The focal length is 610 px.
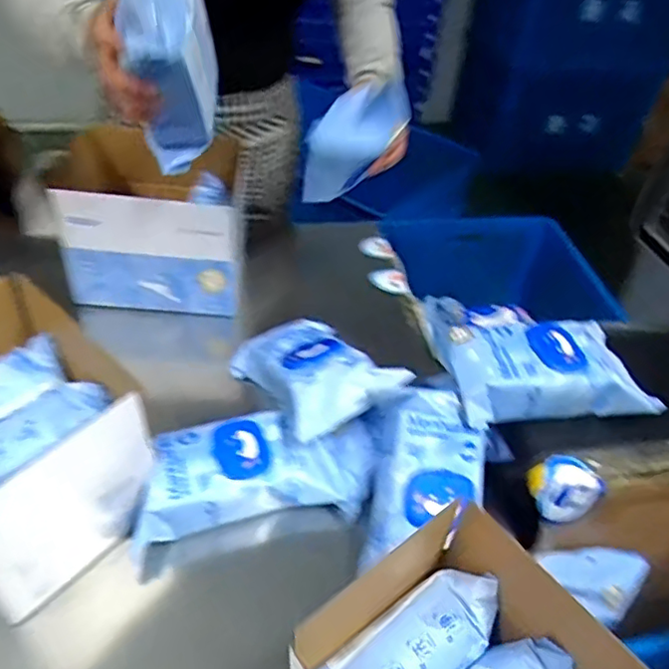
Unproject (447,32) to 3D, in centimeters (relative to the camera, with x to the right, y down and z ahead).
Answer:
(48.0, -128.3, 258.0)

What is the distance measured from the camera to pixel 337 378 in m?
0.73

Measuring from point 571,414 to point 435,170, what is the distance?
1.22m

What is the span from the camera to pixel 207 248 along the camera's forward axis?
2.882 ft

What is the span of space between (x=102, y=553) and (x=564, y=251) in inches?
51.21

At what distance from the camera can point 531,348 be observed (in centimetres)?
72.1

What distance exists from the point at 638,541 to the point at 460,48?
2.09 meters

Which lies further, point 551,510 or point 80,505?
point 551,510

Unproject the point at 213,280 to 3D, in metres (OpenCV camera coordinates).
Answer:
(-0.181, -0.081, 0.910)

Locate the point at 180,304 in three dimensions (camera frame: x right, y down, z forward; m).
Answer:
(-0.233, -0.046, 0.922)

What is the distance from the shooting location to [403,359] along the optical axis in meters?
1.03

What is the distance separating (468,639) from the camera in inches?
21.70

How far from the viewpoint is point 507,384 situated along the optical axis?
2.234 feet

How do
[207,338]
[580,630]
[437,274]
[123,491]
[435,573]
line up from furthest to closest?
[437,274]
[207,338]
[123,491]
[435,573]
[580,630]

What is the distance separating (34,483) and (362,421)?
37.4 cm

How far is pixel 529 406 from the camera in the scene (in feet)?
2.32

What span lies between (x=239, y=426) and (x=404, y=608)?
28.9cm

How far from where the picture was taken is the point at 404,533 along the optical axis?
64.7 centimetres

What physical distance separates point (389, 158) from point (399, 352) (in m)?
0.35

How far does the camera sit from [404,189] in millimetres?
1885

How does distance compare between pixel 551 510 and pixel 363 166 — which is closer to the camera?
pixel 551 510

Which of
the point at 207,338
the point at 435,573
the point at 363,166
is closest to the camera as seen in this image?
the point at 435,573
